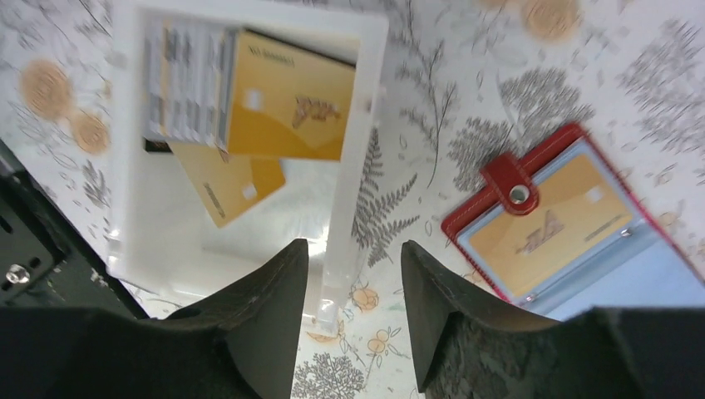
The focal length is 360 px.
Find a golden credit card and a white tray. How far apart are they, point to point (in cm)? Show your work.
Golden credit card: at (527, 245), depth ≈ 22.5 cm
White tray: at (177, 257), depth ≈ 22.9 cm
Offset across the image ≈ 22.2 cm
Depth offset = 22.9 − 22.5 = 0.4 cm
Distance = √(offset across the image² + depth offset²) = √(22.2² + 0.4²) = 22.2 cm
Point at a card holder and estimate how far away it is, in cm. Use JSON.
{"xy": [554, 228], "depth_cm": 22.1}
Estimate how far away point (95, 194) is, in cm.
26.1
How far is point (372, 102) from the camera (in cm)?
15.3
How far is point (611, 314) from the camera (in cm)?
3.3
